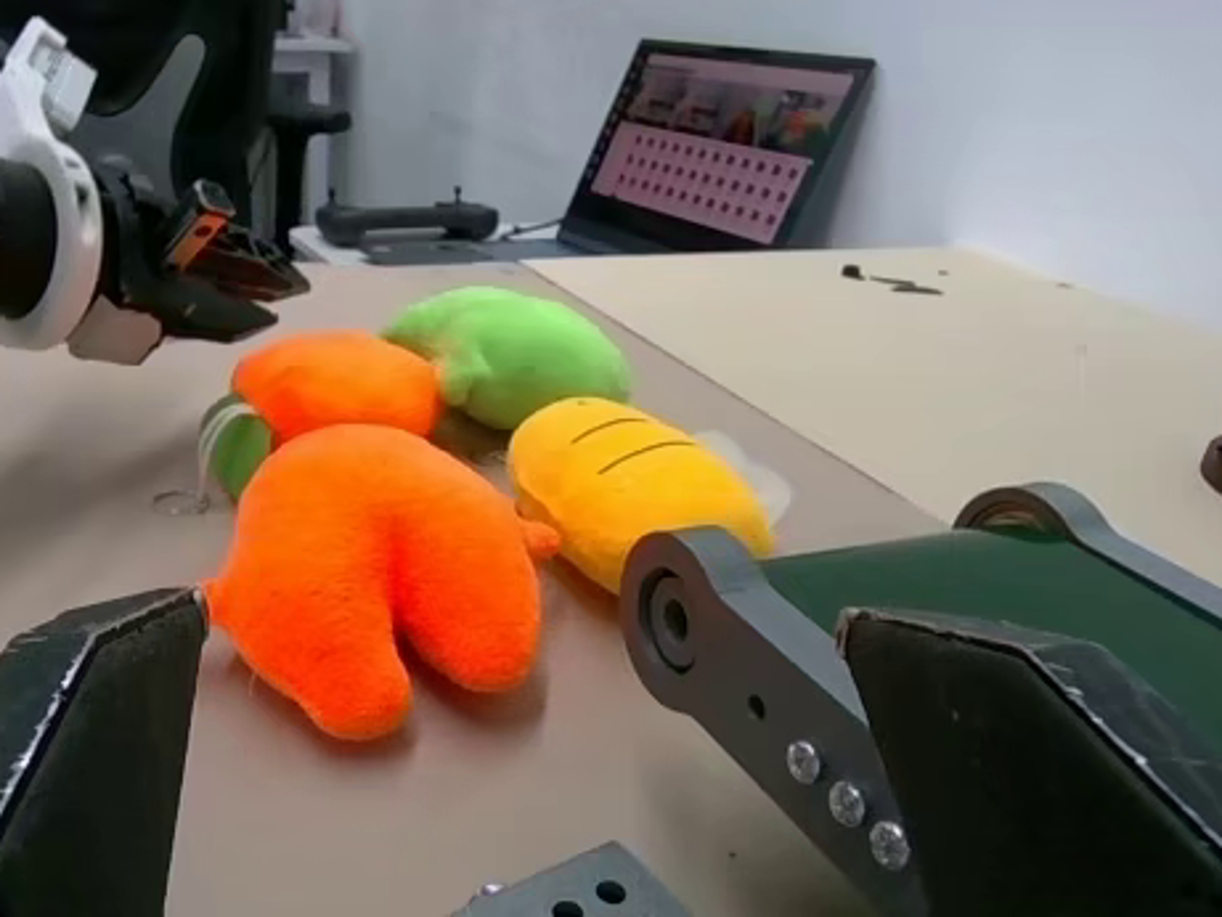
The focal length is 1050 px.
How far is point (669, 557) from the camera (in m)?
0.230
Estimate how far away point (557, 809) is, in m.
0.255
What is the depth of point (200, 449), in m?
0.394
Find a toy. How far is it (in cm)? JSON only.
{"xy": [335, 382], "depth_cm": 38.2}
